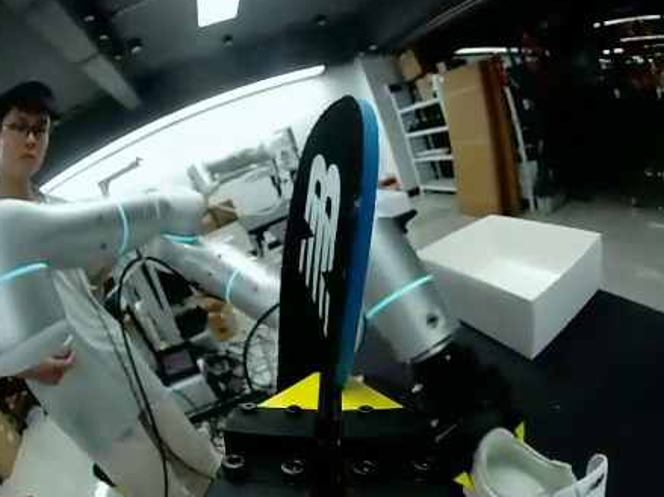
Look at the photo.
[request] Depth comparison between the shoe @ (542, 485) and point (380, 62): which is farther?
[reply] Point (380, 62).
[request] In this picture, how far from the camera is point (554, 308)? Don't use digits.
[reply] Forty-eight centimetres.
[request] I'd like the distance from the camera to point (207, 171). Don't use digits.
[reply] One hundred thirty-four centimetres.
